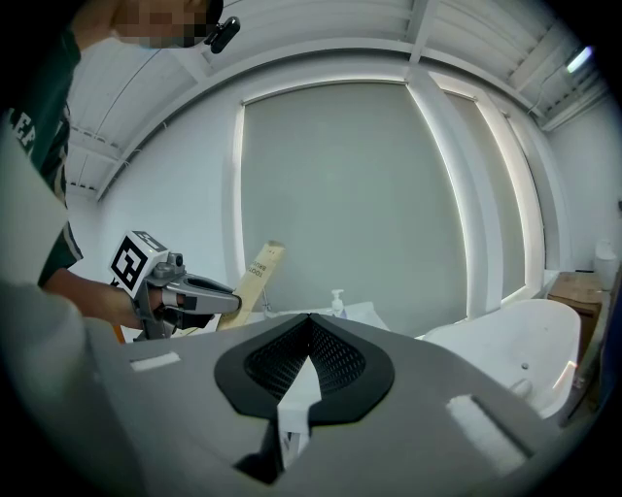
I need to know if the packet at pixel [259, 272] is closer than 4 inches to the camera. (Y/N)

N.

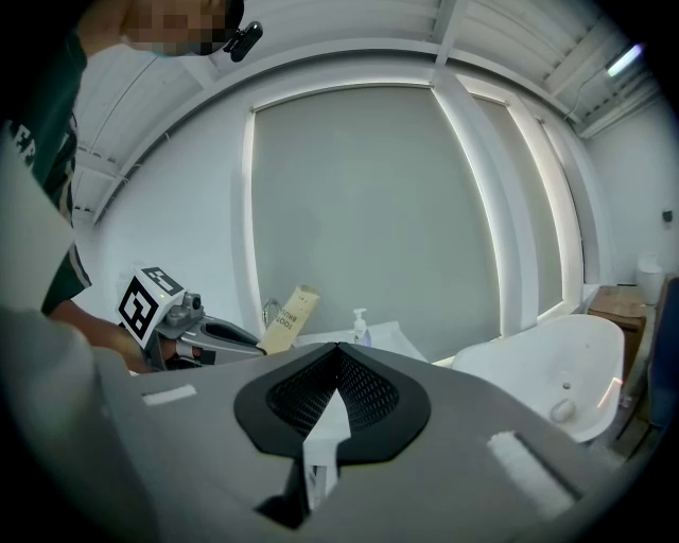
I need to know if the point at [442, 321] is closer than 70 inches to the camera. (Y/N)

Y.

